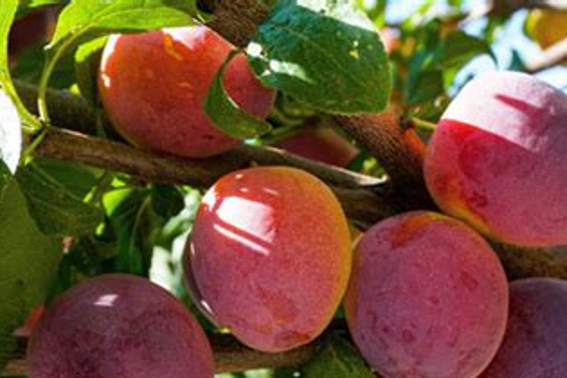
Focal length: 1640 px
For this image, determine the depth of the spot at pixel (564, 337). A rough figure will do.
433 millimetres
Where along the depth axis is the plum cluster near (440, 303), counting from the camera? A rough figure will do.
409 millimetres
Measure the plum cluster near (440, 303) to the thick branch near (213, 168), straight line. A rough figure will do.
73 millimetres
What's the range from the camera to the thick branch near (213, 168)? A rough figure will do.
433 millimetres
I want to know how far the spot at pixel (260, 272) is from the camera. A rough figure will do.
399 millimetres
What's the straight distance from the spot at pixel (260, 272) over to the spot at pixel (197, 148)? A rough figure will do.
47 millimetres
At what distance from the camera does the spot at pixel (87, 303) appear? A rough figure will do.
406 millimetres
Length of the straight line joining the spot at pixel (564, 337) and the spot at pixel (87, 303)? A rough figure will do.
124 millimetres
